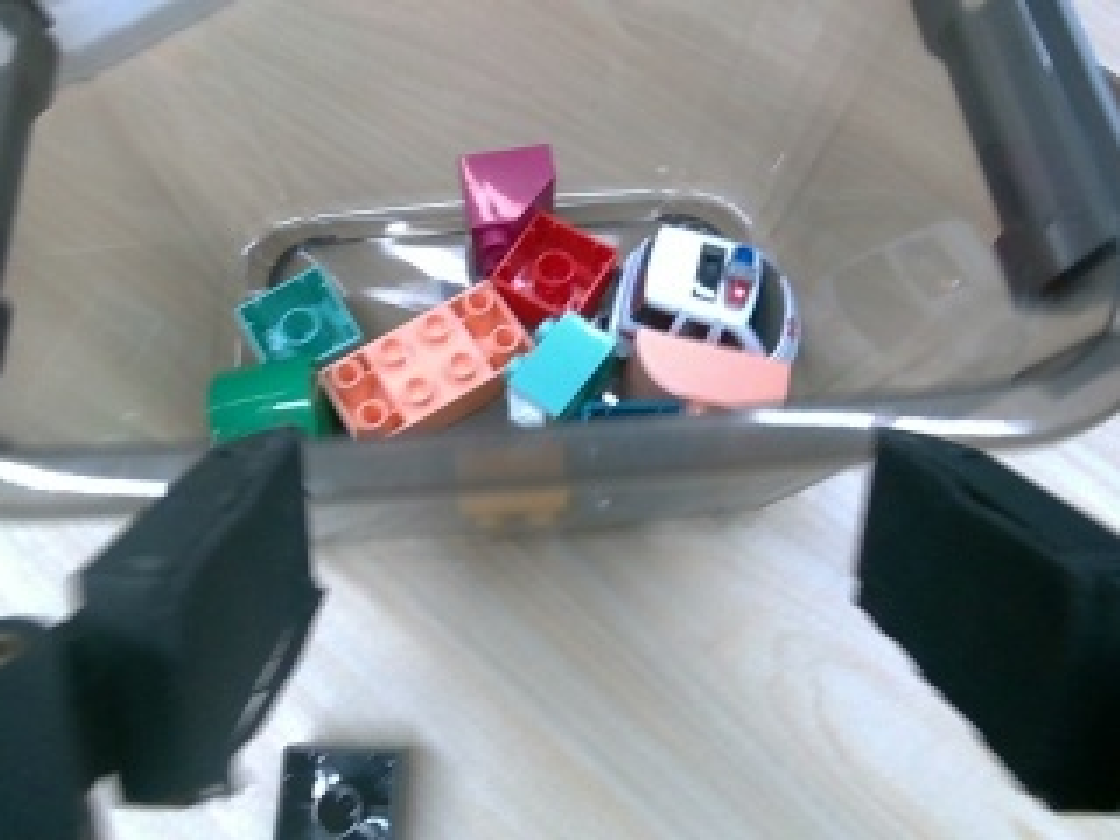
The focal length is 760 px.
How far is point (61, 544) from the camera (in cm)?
25.0
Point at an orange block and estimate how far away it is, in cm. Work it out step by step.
Position in the image: (421, 376)
Edges: (345, 420), (519, 323)
Apparent size = sqrt((519 - 345)^2 + (420 - 323)^2) = 199 px
Physical size: about 6.3 cm
Distance from the camera = focal length * physical size / apparent size = 760 * 6.3 / 199 = 24.1 cm
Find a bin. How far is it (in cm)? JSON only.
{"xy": [887, 138], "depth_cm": 20.9}
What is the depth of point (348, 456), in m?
0.12
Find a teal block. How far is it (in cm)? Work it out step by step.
Position in the image: (299, 323)
Edges: (252, 348), (346, 301)
Apparent size = sqrt((346 - 252)^2 + (348 - 301)^2) = 105 px
Physical size: about 3.4 cm
Distance from the camera = focal length * physical size / apparent size = 760 * 3.4 / 105 = 24.6 cm
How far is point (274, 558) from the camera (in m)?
0.08
